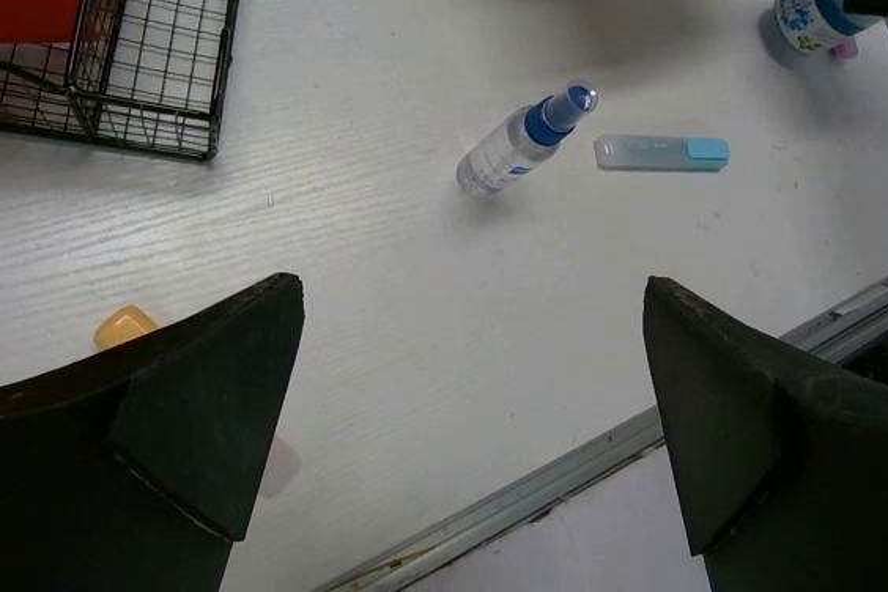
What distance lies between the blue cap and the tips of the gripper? 17.9 cm
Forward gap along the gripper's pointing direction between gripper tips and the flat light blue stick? 24.9 cm
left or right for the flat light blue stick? Right
